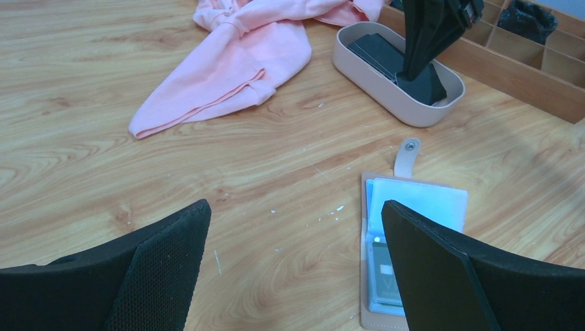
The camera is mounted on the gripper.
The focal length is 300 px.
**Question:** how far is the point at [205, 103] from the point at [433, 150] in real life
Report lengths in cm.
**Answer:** 29.2

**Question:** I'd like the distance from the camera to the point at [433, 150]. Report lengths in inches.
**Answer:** 14.9

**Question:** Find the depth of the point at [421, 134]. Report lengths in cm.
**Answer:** 39.3

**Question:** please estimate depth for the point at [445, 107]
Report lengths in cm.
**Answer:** 36.5

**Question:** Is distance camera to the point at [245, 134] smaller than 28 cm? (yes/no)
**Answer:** No

